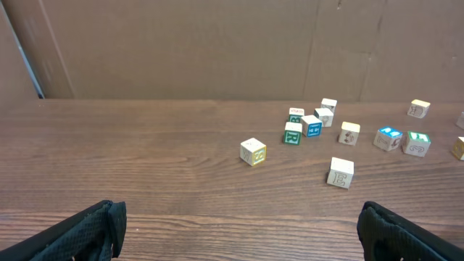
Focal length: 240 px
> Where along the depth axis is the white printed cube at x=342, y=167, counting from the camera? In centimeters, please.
Approximately 33.7 centimeters.
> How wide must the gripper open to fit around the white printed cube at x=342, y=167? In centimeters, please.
Approximately 3.0 centimeters.
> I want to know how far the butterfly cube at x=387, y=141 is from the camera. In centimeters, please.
Approximately 41.3 centimeters.
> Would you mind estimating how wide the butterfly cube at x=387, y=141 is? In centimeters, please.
Approximately 4.2 centimeters.
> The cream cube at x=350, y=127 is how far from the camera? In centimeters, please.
Approximately 43.2 centimeters.
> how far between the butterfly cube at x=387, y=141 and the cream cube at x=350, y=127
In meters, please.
Approximately 0.064 meters.
